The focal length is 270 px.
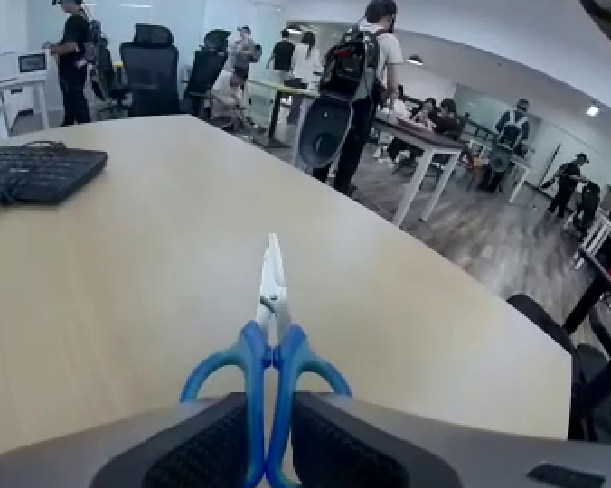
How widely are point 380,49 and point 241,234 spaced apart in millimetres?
1672

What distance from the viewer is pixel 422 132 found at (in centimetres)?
178.7

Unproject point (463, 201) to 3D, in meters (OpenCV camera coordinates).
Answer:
(2.073, -0.565, 3.410)

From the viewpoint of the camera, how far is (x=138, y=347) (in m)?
0.154

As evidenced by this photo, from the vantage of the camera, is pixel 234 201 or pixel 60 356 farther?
pixel 234 201

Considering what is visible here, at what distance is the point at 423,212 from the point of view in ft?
7.984

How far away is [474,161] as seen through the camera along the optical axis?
385.8 cm

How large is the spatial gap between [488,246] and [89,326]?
3027 millimetres

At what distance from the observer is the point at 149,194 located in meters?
0.317

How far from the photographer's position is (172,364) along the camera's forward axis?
0.154 meters

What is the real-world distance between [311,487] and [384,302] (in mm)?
204

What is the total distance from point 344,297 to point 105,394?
0.679 feet

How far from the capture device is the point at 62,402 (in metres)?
0.107

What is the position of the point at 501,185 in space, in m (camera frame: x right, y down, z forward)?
(3.625, -1.100, 4.590)

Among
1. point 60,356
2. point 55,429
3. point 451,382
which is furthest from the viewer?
point 451,382

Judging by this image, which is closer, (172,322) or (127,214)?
(172,322)

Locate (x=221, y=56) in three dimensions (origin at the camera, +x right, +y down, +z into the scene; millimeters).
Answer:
(-652, -1580, 1980)

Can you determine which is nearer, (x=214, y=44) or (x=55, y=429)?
(x=55, y=429)

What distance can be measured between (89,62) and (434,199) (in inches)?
137.15

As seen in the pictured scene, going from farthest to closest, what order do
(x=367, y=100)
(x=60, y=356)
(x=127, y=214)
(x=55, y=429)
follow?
(x=367, y=100) > (x=127, y=214) > (x=60, y=356) > (x=55, y=429)

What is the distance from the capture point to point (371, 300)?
26.0 cm

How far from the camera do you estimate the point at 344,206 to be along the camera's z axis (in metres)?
0.421

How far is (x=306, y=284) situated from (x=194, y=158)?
0.342 meters
